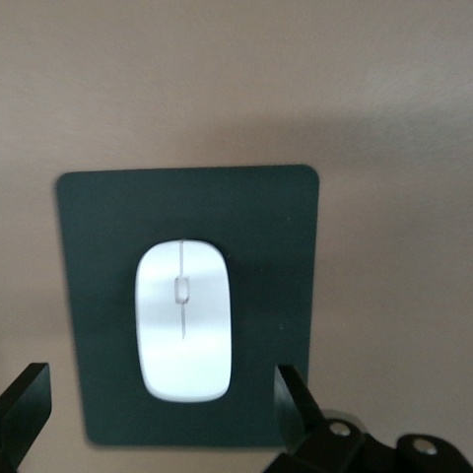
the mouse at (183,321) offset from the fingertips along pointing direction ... 72 millimeters
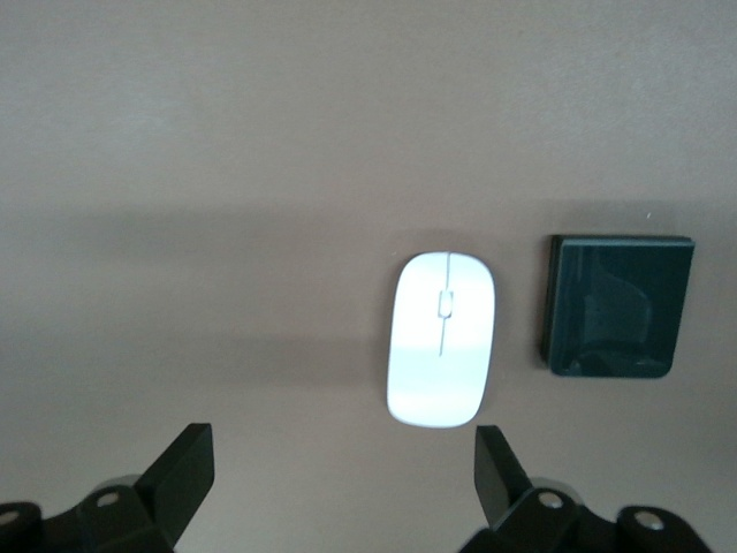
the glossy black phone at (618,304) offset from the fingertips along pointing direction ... 89 millimeters
